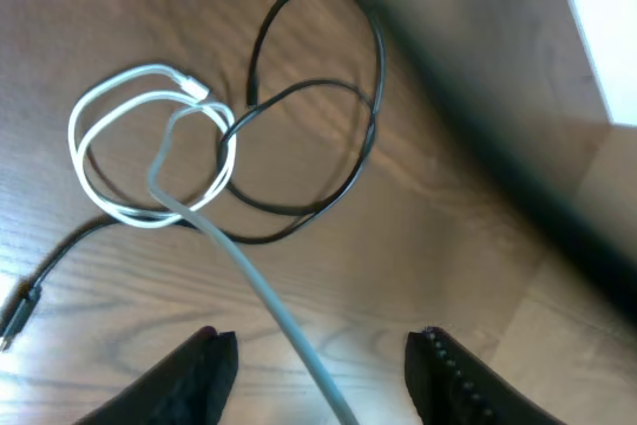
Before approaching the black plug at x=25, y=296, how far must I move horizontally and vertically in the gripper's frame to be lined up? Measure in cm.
19.1 left, then 8.4 down

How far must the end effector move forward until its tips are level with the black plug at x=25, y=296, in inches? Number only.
4.9

